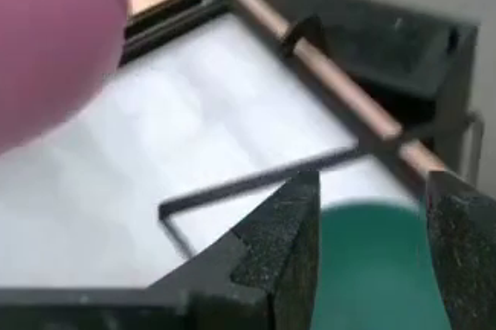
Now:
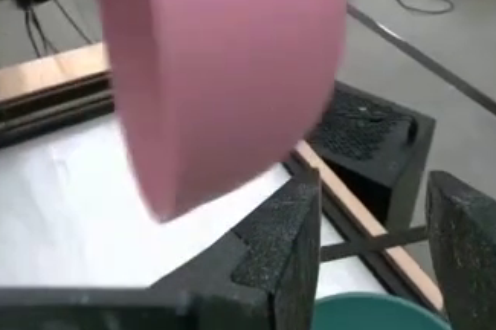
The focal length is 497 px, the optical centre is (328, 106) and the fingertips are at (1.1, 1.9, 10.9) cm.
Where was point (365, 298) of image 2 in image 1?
[378, 206]
